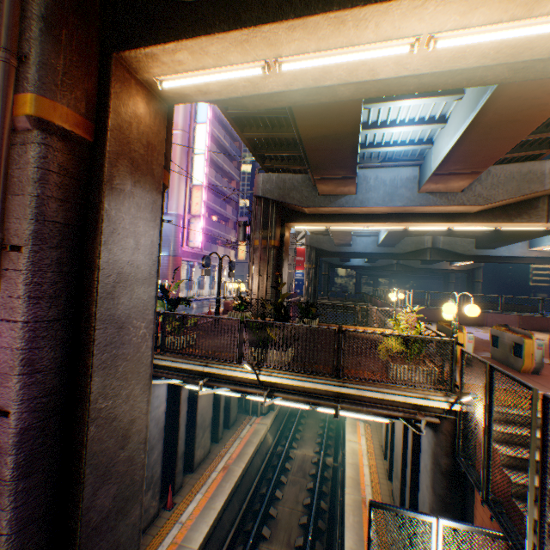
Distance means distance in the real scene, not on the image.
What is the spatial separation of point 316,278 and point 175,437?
102ft

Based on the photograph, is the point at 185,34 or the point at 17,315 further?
the point at 185,34

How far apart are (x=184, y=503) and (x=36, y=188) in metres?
11.6

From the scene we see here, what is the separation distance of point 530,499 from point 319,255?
3663 centimetres

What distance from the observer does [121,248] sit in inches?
207

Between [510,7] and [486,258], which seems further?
[486,258]

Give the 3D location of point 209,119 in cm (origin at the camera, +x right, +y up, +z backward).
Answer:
(-738, 1742, -3088)

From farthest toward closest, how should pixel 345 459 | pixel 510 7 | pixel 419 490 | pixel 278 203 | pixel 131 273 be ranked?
pixel 278 203
pixel 345 459
pixel 419 490
pixel 131 273
pixel 510 7

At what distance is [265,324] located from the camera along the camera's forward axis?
7598mm

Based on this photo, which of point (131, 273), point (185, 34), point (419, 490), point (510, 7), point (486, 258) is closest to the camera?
point (510, 7)

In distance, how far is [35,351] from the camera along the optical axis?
4301 mm

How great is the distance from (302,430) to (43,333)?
17.6 m

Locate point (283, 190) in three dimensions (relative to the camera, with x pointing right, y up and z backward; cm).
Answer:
(51, 526, -1709)

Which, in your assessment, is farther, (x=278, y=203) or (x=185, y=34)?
(x=278, y=203)

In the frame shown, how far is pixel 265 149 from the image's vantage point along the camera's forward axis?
1474 cm

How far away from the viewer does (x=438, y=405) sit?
6082mm

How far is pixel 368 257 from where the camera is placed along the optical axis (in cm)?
3797

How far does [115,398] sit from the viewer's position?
17.4ft

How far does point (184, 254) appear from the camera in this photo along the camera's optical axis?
30.5 meters

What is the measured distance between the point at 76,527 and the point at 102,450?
3.93 feet

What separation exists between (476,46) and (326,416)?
68.8ft

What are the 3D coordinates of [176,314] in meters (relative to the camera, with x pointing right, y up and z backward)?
(-2.80, -1.11, -7.82)

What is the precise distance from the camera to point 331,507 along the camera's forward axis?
12.3 meters
